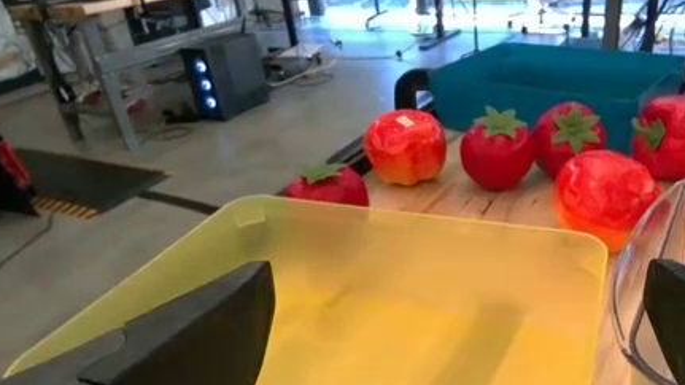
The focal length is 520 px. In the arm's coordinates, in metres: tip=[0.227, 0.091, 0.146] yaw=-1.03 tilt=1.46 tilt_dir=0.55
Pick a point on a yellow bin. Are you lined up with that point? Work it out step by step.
Yellow bin: pixel (426, 377)
Where the gripper would land if it went straight down: below the image
Gap right in the image ≈ -0.013 m
Gap up in the image ≈ 0.129 m
Image right, in the arm's axes = (cos(yaw), sin(yaw)) = (cos(-1.03), sin(-1.03)) = (0.515, -0.857)
Image up, in the arm's axes = (-sin(yaw), cos(yaw)) = (0.857, 0.515)
Move = gap right × image right + gap up × image up = -0.013 × (0.515, -0.857) + 0.129 × (0.857, 0.515) = (0.104, 0.078) m
Goal = tip + move = (0.227, 0.091) + (0.104, 0.078) = (0.331, 0.169) m
Distance to move = √(0.104² + 0.078²) = 0.130 m
Lined up (within 0.02 m)? 0.130 ≥ 0.02, so no
